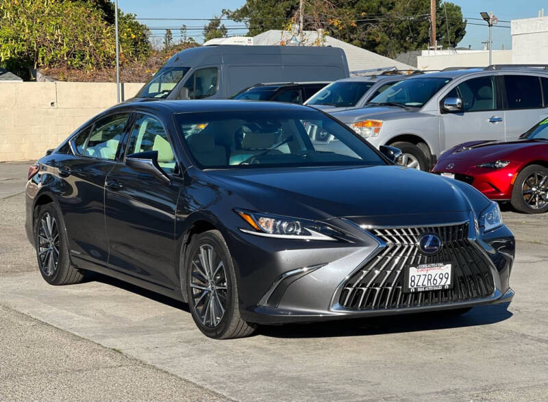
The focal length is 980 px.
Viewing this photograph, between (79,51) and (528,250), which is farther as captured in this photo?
(79,51)

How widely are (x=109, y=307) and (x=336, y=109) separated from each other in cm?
969

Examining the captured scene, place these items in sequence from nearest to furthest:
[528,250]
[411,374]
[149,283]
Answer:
1. [411,374]
2. [149,283]
3. [528,250]

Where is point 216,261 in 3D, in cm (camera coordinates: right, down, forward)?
(-36, 37, 605)

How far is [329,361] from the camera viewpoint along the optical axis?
5.62m

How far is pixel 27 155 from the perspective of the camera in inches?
1023

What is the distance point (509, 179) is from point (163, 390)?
8520 millimetres

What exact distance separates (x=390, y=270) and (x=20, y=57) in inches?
1256

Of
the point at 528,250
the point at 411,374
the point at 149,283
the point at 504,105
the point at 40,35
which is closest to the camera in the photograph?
the point at 411,374

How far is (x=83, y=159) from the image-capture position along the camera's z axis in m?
7.89

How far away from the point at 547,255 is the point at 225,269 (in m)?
4.72

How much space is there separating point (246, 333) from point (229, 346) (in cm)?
15

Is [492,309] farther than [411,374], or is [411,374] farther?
[492,309]

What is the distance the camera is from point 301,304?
5652 millimetres

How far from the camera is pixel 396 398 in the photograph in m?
4.87

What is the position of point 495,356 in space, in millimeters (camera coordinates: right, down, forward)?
(1294, 908, 5746)

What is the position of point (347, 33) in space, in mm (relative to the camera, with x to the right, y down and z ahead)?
(4949, -11233, 66125)

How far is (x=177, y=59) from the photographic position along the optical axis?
914 inches

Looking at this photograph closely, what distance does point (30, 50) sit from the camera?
116 feet

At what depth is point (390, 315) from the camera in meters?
5.71

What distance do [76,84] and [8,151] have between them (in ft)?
9.06

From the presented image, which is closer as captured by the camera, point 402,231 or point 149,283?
point 402,231

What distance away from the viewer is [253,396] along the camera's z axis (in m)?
4.94
